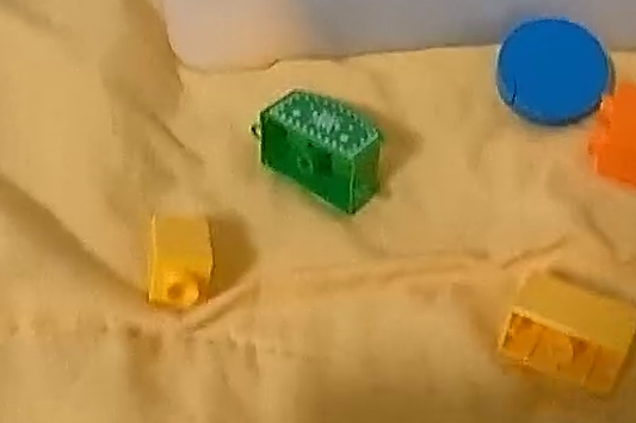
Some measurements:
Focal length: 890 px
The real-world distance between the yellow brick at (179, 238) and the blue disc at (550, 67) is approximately 5.6 inches.
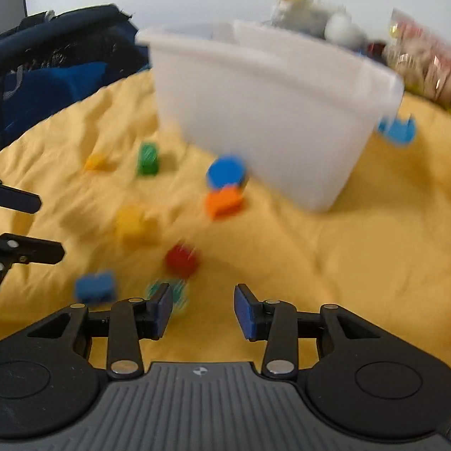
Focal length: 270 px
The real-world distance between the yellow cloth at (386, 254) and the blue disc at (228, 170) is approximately 7.3 inches.
